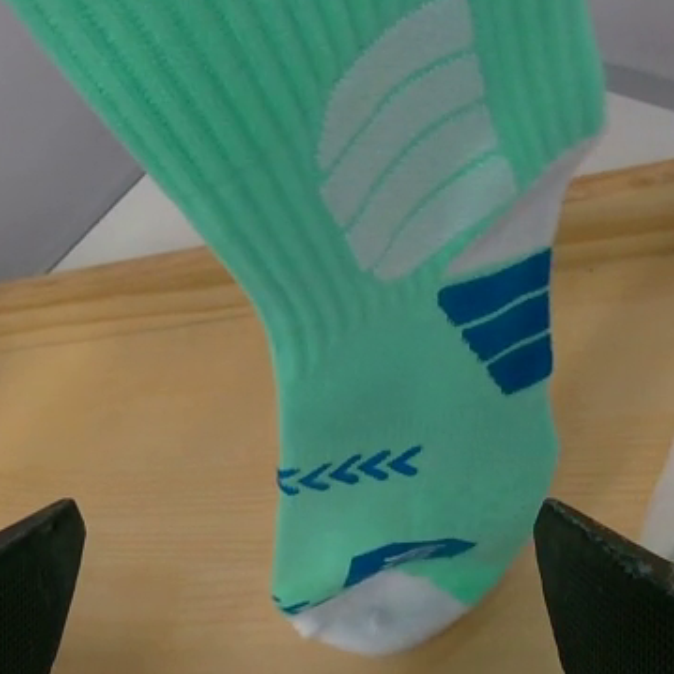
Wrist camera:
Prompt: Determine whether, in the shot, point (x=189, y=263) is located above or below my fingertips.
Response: above

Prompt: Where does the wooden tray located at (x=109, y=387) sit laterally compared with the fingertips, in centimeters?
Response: left by 12.0 cm

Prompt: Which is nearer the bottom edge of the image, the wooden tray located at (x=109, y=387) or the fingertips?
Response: the fingertips

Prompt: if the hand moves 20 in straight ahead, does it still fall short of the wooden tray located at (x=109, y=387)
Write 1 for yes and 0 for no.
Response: 0

